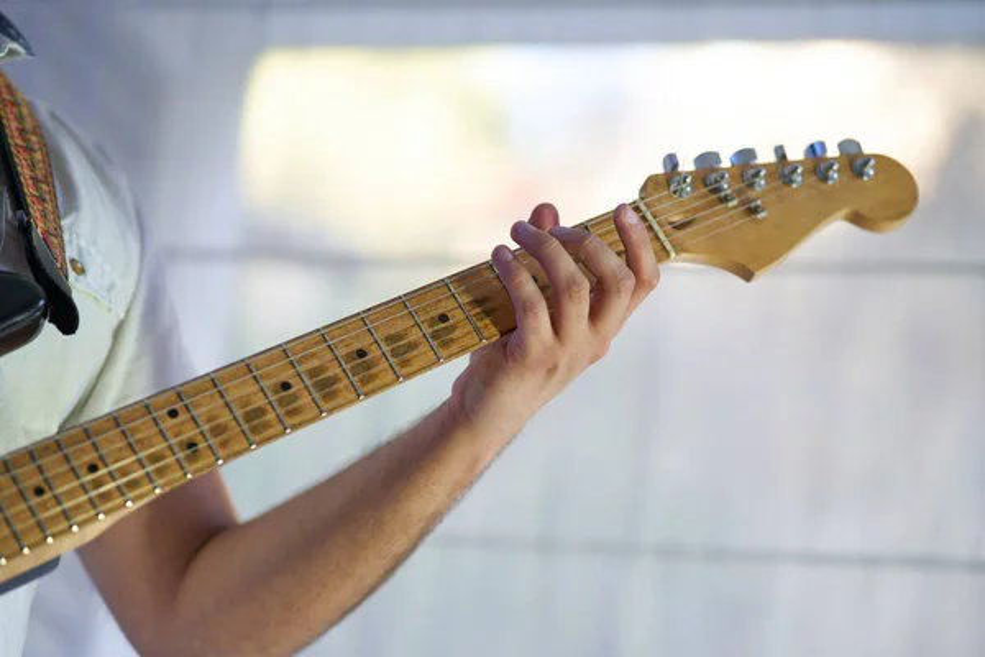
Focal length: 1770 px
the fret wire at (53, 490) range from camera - 96.3 centimeters.
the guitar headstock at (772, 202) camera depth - 118.1 centimeters.
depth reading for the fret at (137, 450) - 99.1 centimeters.
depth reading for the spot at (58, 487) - 96.5 centimeters.
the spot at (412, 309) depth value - 108.2 centimeters.
